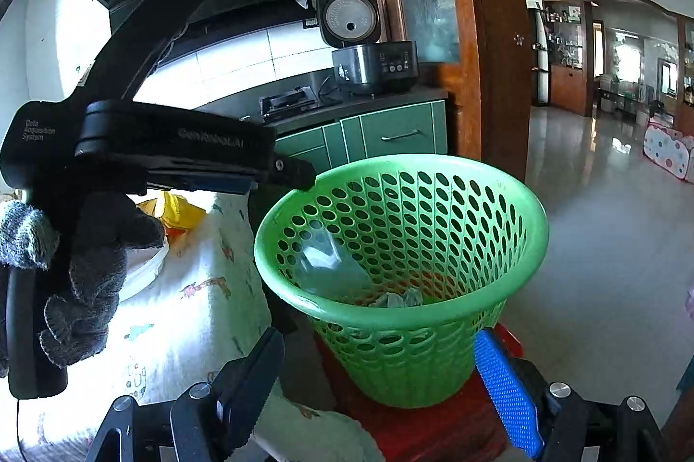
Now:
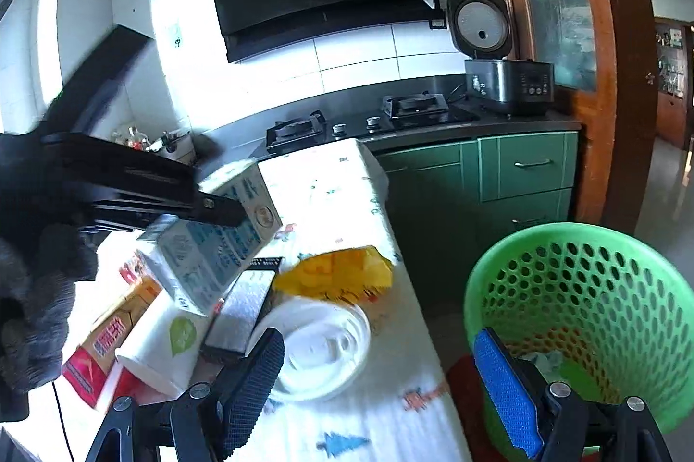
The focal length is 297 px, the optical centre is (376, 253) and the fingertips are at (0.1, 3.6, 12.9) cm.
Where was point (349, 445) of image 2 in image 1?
[142, 331]
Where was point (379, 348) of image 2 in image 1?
[178, 265]
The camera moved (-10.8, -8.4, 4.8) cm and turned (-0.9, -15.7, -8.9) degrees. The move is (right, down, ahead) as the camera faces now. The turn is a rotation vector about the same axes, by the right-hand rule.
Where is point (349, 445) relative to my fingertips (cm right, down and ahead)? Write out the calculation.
Match in image 1: (142, 331)
Lens distortion: too large to triangulate
Depth ≈ 14.8 cm
Right of the camera ≈ -1.6 cm
Down from the camera ≈ 11.3 cm
From the fingertips = (right, down, depth) − fingertips = (-1.6, 11.3, 14.8) − (0.1, 3.6, 12.9) = (-1.7, 7.7, 1.9) cm
Between the fingers? no
